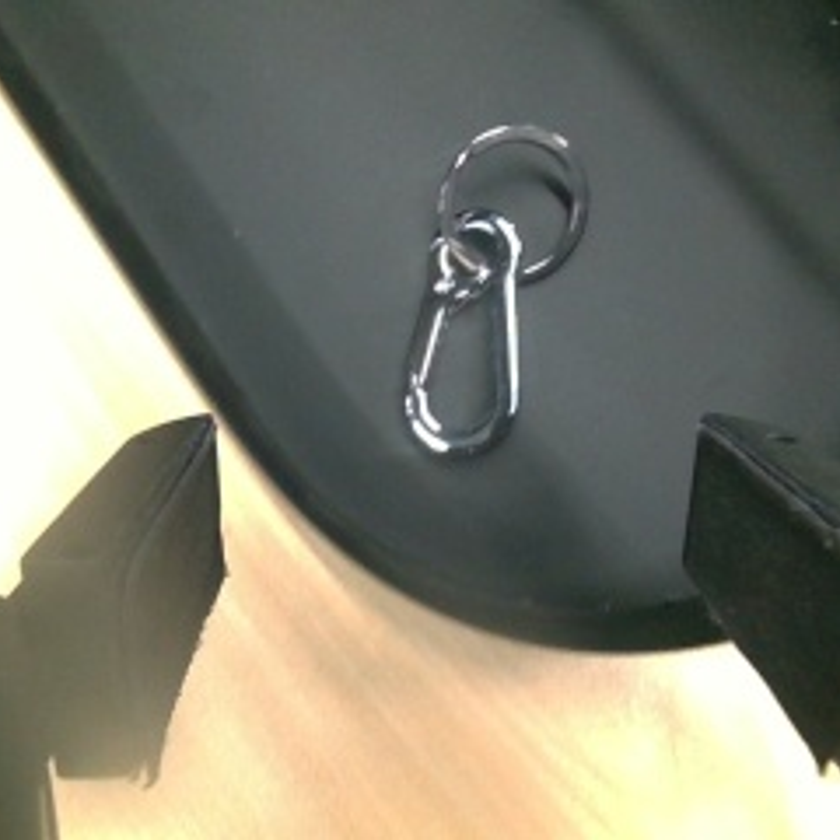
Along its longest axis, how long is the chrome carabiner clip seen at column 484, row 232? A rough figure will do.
Approximately 2 inches
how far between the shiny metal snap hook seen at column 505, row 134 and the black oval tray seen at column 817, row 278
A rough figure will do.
Approximately 3 inches
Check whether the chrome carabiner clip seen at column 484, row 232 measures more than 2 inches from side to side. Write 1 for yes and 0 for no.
0
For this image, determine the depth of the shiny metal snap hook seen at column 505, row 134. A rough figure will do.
Approximately 6 inches
